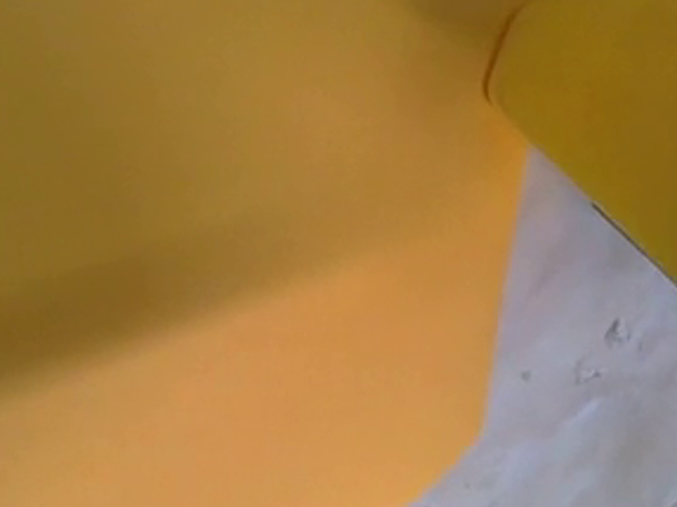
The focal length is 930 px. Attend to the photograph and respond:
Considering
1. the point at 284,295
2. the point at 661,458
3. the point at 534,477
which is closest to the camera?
the point at 284,295

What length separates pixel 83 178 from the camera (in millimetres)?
93

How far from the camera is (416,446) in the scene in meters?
0.15

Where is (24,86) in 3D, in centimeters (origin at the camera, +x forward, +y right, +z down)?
(8.5, -2.9, -1.6)

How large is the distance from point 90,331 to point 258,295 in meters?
0.02

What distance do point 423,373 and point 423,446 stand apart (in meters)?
0.01

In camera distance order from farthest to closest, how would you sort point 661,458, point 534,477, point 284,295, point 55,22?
point 661,458
point 534,477
point 284,295
point 55,22

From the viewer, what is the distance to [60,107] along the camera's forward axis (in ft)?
0.29

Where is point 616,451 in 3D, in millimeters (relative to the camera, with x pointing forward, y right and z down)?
(213, 63, 45)

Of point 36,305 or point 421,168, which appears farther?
point 421,168

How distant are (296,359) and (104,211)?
0.128 feet

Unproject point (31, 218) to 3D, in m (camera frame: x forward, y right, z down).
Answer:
(0.090, -0.030, -0.003)

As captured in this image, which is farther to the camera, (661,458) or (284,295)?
(661,458)

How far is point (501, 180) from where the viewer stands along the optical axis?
144mm

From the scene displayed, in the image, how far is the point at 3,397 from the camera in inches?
3.73

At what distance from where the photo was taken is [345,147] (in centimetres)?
11.7

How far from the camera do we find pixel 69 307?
0.10 meters

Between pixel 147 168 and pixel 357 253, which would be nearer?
pixel 147 168

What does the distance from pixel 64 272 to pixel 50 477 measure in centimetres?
2.5

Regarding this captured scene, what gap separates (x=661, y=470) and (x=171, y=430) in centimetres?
16.5

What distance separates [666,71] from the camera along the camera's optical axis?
3.29 inches

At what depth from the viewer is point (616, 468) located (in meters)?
0.22
